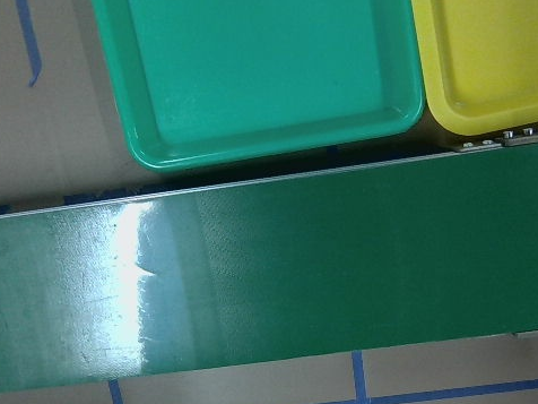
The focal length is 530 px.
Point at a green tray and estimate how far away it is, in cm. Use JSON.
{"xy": [475, 243], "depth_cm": 41.3}
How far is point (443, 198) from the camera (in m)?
0.404
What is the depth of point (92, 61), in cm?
45.0
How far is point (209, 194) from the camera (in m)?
0.407
